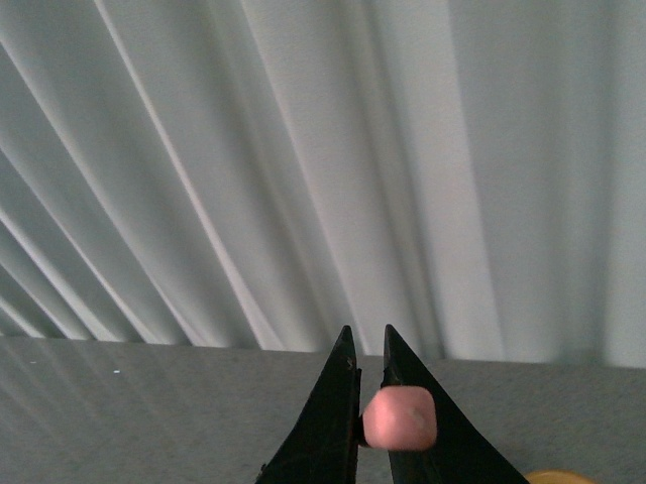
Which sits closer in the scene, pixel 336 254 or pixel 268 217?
pixel 336 254

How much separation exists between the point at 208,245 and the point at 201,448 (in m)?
0.294

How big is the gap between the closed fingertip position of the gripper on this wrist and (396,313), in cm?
47.7

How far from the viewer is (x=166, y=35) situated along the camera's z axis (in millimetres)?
412

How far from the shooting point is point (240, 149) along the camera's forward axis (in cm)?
51.1

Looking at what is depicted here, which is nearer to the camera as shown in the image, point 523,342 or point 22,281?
point 523,342

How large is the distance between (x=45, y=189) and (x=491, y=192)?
65.2 centimetres

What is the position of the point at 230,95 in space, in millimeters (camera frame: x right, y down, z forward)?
(-108, -176, 463)

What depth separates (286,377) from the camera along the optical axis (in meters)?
0.644

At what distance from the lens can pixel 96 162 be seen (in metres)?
0.545

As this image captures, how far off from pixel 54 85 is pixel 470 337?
624mm

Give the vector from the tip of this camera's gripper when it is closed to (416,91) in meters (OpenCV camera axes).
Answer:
(0.080, -0.170, 0.278)

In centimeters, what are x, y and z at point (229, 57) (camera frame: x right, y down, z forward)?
(-10.3, -20.7, 43.7)

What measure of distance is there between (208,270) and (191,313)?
0.325 feet

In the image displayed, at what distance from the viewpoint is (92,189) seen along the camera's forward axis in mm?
587

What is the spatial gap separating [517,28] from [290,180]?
12.24 inches

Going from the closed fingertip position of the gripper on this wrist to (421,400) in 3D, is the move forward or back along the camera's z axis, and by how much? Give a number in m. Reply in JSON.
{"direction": "back", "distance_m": 0.029}

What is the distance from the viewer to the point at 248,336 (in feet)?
2.459

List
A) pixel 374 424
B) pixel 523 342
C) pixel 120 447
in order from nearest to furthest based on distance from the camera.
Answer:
pixel 374 424 < pixel 523 342 < pixel 120 447

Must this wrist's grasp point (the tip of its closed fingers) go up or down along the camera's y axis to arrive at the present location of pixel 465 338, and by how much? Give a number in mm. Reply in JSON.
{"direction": "down", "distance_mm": 103}

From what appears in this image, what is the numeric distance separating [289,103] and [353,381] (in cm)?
38.0

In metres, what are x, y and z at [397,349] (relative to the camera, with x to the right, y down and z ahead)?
(0.016, 0.022, 0.087)

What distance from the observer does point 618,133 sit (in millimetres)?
353

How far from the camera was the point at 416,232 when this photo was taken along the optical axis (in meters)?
0.517

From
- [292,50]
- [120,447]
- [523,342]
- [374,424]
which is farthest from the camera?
[120,447]

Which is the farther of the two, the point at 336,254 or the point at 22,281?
the point at 22,281

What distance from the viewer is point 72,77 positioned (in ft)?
1.566
